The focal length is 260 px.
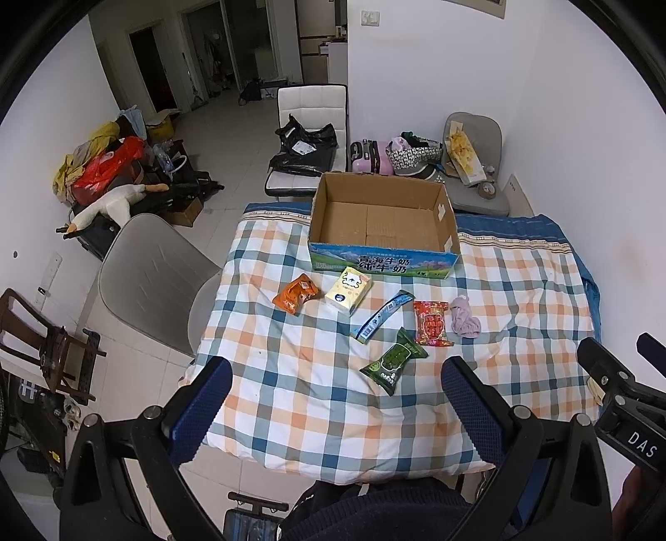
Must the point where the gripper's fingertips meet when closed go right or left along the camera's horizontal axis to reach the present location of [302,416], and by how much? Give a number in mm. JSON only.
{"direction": "left", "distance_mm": 59}

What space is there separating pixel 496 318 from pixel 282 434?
0.522m

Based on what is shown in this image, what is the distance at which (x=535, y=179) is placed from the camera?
85.3 cm

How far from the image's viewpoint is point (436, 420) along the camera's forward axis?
0.413 metres

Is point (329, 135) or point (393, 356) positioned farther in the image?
point (329, 135)

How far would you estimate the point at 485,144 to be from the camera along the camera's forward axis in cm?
108.7

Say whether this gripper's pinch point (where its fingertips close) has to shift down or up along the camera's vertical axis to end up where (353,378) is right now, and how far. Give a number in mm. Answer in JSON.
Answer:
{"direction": "down", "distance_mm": 146}

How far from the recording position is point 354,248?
496 mm

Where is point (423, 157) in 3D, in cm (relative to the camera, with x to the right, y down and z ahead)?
(43.6, -62.3, 110.7)

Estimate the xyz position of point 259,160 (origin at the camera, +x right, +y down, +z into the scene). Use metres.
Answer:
(-0.663, -1.072, 1.976)

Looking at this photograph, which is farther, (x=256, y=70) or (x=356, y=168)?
(x=256, y=70)

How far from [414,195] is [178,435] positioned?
2.291ft

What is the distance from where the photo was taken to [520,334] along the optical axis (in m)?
0.489

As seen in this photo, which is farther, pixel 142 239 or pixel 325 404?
pixel 142 239

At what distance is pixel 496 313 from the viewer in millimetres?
513

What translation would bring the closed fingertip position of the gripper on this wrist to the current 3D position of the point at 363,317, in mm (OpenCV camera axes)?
(58, 37, 398)

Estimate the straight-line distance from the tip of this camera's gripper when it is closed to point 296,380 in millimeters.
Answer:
363

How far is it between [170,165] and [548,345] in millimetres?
2396

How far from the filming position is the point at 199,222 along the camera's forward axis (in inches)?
64.67

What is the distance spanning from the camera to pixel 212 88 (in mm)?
3075

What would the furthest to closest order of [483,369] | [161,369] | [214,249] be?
[214,249] > [161,369] > [483,369]

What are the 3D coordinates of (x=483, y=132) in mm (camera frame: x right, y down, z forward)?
(810, -825, 1048)

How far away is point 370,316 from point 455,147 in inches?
43.72

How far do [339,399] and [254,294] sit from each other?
0.289 m

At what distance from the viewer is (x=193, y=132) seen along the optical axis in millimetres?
2455

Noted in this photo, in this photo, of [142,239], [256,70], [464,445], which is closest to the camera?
[464,445]

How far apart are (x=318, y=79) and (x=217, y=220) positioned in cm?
280.9
